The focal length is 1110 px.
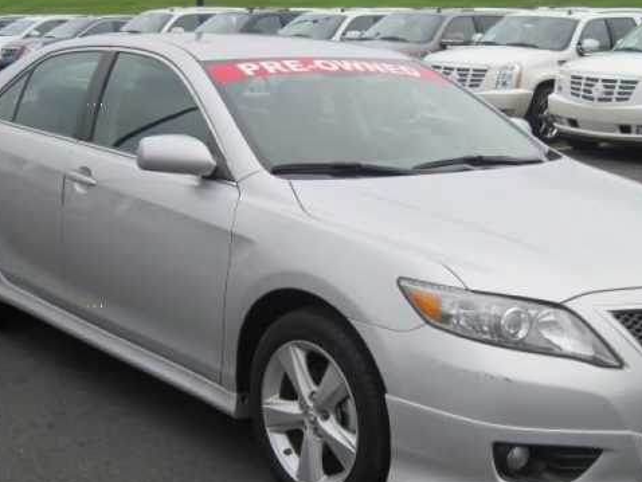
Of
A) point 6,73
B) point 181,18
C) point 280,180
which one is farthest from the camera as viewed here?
point 181,18

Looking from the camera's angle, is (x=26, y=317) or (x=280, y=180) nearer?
(x=280, y=180)

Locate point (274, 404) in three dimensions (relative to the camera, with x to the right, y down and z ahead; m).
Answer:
(-0.17, 0.59, 3.98)

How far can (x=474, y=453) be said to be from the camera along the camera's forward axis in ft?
11.0

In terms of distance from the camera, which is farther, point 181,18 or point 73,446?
point 181,18

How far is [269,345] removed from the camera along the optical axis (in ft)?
12.9

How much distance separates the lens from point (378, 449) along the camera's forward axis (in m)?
3.56

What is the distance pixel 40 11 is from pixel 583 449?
55.5m

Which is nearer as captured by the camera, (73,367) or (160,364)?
(160,364)

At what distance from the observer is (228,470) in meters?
4.24

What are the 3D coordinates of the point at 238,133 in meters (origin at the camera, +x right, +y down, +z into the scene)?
(-0.33, -0.43, 4.40)

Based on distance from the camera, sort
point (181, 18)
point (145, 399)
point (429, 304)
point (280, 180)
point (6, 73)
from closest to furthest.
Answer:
point (429, 304) < point (280, 180) < point (145, 399) < point (6, 73) < point (181, 18)

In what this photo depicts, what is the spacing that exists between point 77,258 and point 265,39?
4.56 ft

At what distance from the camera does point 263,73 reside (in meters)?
4.80

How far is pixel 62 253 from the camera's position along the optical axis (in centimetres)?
510

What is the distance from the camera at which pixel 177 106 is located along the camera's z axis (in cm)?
474

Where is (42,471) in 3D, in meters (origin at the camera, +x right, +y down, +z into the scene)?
(-1.05, 0.87, 4.23)

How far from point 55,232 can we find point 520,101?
10.6 meters

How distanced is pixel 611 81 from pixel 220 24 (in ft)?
33.7

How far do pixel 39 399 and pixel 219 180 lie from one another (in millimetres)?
1458

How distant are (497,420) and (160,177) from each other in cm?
190

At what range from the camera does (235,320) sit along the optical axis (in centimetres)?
409

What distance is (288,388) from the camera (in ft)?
13.1
